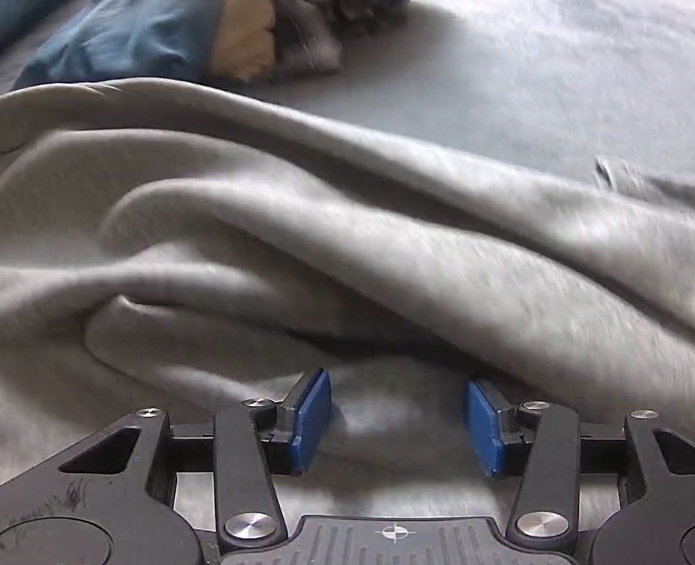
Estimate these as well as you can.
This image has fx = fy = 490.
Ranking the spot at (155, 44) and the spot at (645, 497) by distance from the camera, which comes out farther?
spot at (155, 44)
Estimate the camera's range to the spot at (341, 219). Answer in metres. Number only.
0.172
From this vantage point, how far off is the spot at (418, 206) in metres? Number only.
0.202
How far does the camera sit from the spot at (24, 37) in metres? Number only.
0.491
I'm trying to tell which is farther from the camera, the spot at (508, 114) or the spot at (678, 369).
spot at (508, 114)
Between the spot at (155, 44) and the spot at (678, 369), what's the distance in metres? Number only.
0.352
